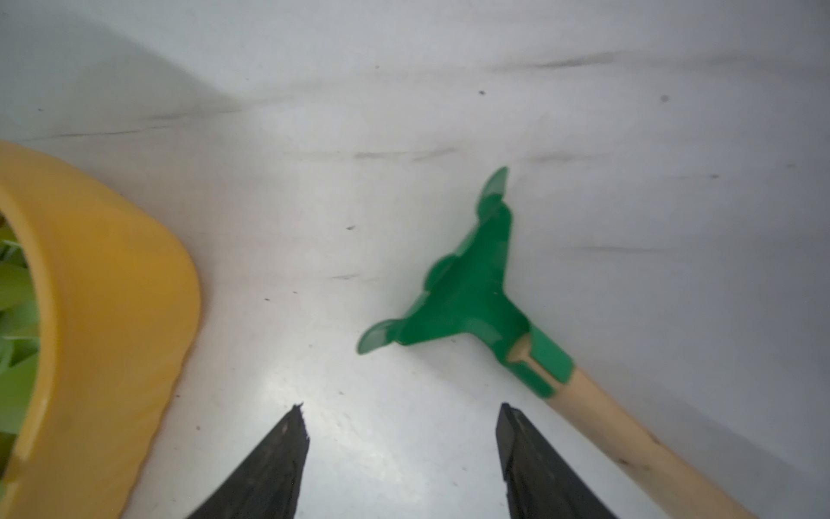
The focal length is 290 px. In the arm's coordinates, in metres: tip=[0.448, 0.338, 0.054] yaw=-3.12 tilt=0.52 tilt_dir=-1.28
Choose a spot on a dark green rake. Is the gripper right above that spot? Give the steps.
Dark green rake: pixel (467, 287)
Spot straight below the gripper: (417, 385)
Offset right in the image ≈ 0.022 m
Offset up in the image ≈ 0.041 m
Image right, in the arm's axes = (cos(yaw), sin(yaw)) = (cos(-3.12), sin(-3.12)) = (-1.000, -0.022)
Image up, in the arm's axes = (-sin(yaw), cos(yaw)) = (0.022, -1.000)
Move = offset right × image right + offset up × image up = 0.022 × (-1.000, -0.022) + 0.041 × (0.022, -1.000) = (-0.021, -0.041) m
New position = tip + move = (0.448, 0.338) + (-0.021, -0.041) = (0.427, 0.297) m
Length of the move = √((-0.021)² + (-0.041)²) = 0.046 m
Lined up (within 0.02 m)? 0.046 ≥ 0.02, so no
